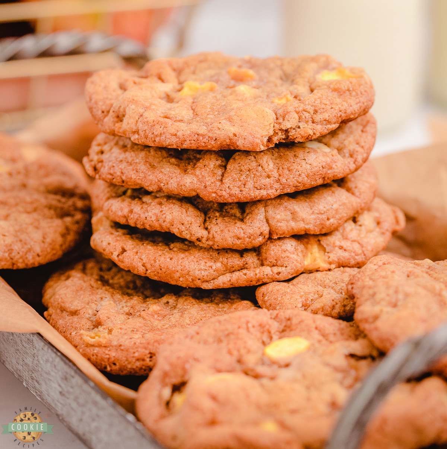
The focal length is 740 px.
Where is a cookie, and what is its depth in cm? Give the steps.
Location: (249, 261)
Opposite edges: (97, 250), (386, 243)
Size in pixels = sqrt((386 - 97)**2 + (250 - 243)**2) = 289 px
Real size ~ 7.3 cm
Distance from the camera = focal length * real size / size in pixels = 740 * 7.3 / 289 = 18.7 cm
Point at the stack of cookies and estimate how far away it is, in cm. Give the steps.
Location: (216, 195)
Opposite edges: (51, 322), (369, 80)
Size in pixels = sqrt((369 - 51)**2 + (322 - 80)**2) = 400 px
Real size ~ 10.0 cm
Distance from the camera = focal length * real size / size in pixels = 740 * 10.0 / 400 = 18.5 cm
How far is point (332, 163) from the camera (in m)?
0.182
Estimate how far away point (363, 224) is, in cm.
19.8
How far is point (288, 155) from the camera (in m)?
0.182
